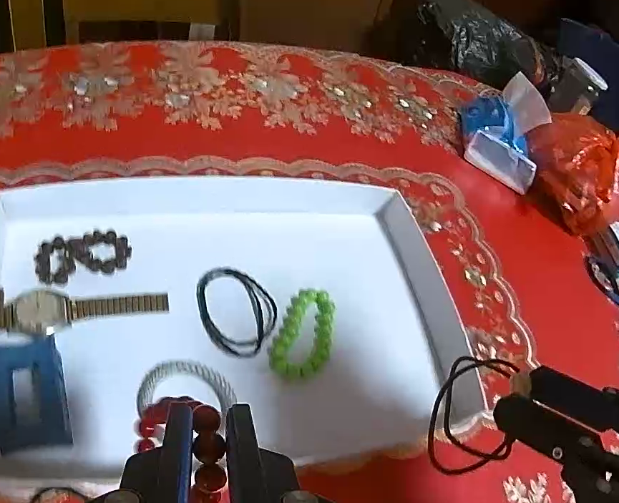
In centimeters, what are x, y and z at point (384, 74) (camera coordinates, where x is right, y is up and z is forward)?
(12.5, 26.9, 63.5)

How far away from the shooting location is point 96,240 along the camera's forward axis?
29.0 centimetres

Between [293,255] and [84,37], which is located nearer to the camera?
[293,255]

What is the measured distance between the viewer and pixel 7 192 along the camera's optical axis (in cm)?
26.4

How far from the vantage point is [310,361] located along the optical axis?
29.4 centimetres

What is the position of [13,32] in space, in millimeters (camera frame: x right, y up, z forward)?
(-628, 540, 755)

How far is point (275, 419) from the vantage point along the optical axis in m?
0.263

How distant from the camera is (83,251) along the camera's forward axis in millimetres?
286

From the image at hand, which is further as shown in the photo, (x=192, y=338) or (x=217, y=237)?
(x=217, y=237)

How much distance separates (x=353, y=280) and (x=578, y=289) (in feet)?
1.112

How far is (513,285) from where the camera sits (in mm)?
434

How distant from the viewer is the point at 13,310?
9.29 inches

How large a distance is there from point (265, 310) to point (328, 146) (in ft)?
0.733

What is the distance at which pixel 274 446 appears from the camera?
0.827 feet

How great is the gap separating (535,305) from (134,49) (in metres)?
0.550

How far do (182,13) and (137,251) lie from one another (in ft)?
2.502

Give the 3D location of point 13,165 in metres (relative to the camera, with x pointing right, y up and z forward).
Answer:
(-0.252, 0.086, 0.321)

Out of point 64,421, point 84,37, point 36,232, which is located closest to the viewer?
point 64,421

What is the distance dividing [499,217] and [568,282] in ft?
0.397

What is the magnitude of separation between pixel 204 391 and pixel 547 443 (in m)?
0.198

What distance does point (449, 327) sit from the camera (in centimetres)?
33.4

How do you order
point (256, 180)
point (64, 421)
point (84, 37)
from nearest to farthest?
point (64, 421), point (256, 180), point (84, 37)

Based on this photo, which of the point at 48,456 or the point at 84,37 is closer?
the point at 48,456
